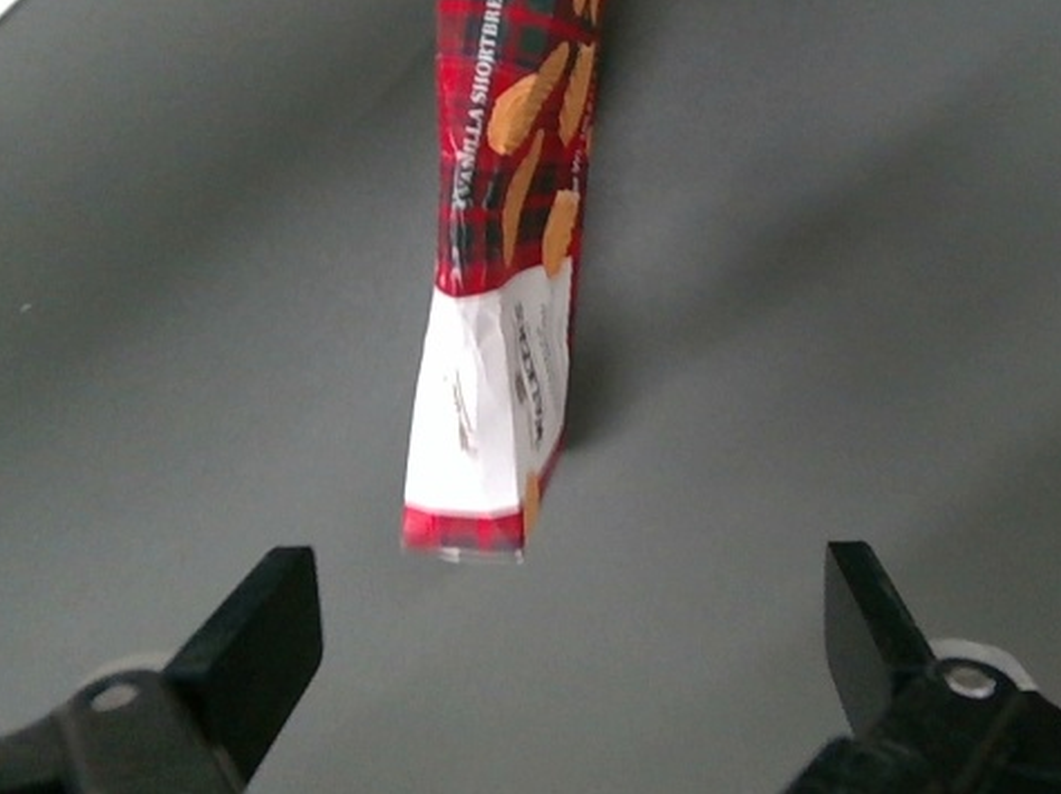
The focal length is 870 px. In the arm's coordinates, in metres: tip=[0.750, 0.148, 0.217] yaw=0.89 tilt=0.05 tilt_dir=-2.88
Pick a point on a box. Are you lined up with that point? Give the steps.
Box: pixel (509, 206)
Spot straight below the gripper: (618, 325)
Error right in the image ≈ -0.032 m
Error up in the image ≈ 0.057 m
Image right, in the arm's axes = (cos(yaw), sin(yaw)) = (cos(0.89), sin(0.89)) = (0.629, 0.777)
Image up, in the arm's axes = (-sin(yaw), cos(yaw)) = (-0.777, 0.629)
Move = error right · image right + error up · image up = -0.032 · (0.629, 0.777) + 0.057 · (-0.777, 0.629) = (-0.064, 0.011) m
Target = tip + move = (0.750, 0.148) + (-0.064, 0.011) = (0.686, 0.159) m
Distance to move = √((-0.064)² + 0.011²) = 0.065 m
Lined up (within 0.02 m)? 0.065 ≥ 0.02, so no
